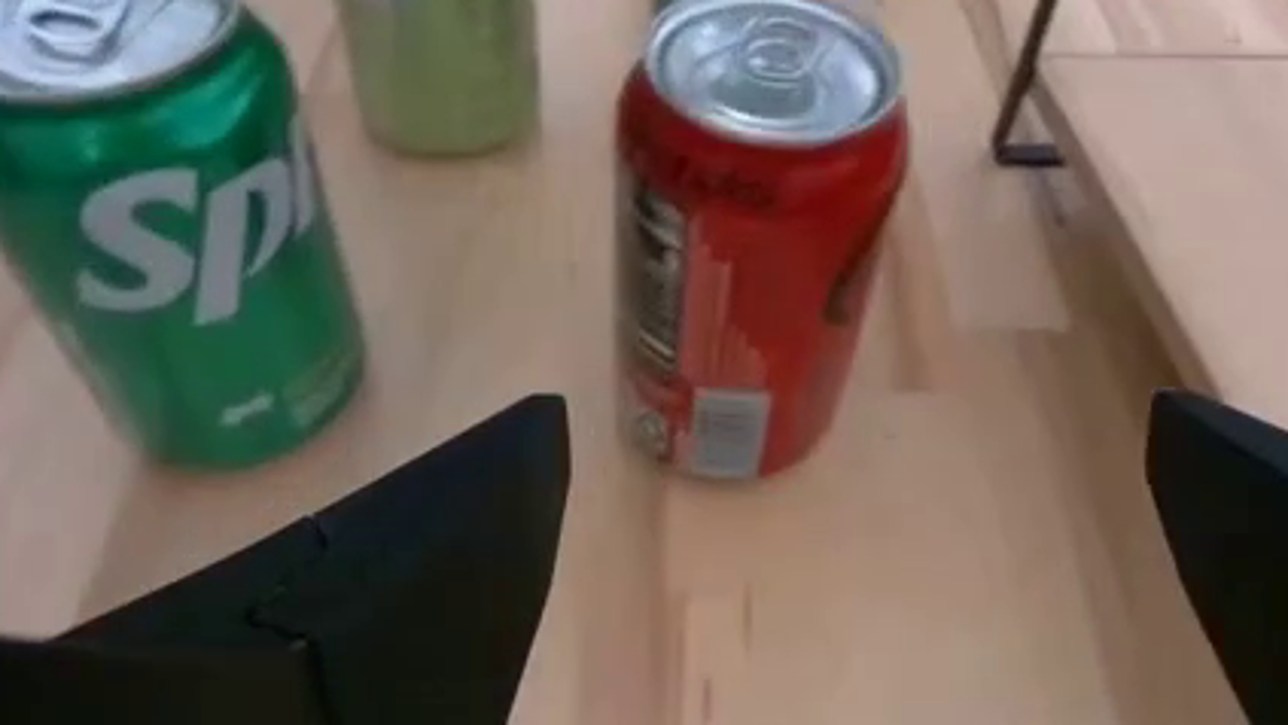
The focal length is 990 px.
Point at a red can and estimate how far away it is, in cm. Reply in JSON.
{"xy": [762, 126], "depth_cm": 19.3}
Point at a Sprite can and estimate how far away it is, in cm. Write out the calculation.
Pixel: (111, 126)
Edges: (20, 277), (296, 97)
Span in the image = sqrt((296 - 20)^2 + (277 - 97)^2) = 330 px
Real span ≈ 6.5 cm
Depth = focal length * real span / span in the image = 990 * 6.5 / 330 = 19.5 cm
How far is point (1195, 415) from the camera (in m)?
0.098
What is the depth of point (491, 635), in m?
0.085
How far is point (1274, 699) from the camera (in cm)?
8.5
